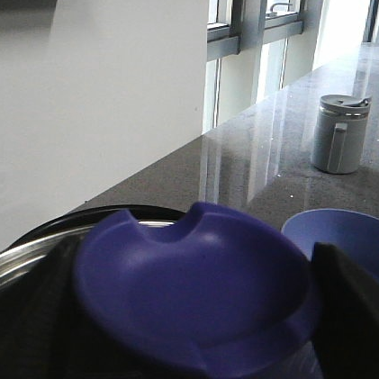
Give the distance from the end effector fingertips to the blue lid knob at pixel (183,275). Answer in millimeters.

12 mm

